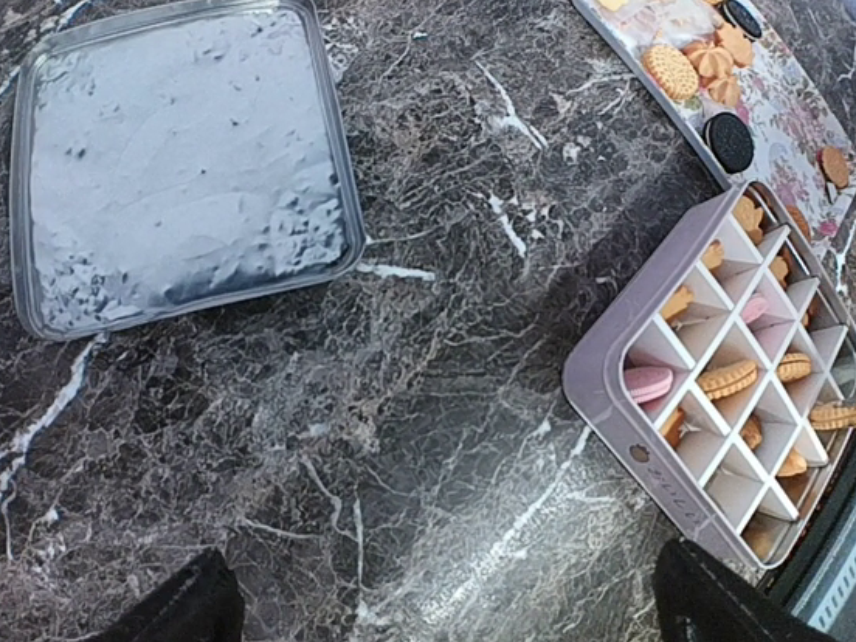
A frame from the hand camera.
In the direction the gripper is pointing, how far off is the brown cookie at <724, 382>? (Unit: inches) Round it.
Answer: About 6 in.
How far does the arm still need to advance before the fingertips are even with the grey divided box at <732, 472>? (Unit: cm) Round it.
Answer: About 16 cm.
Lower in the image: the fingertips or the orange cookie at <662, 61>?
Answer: The fingertips.
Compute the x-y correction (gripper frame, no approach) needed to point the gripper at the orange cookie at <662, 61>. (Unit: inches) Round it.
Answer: 6 in right; 4 in up.
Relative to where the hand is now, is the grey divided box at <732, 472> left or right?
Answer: Right.
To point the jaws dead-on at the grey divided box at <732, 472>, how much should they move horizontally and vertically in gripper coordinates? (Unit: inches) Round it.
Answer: 7 in right; 5 in down.
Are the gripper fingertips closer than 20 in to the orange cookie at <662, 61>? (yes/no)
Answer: Yes.
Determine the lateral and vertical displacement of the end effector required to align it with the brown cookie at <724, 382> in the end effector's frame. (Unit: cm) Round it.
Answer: 15 cm right; 6 cm down.
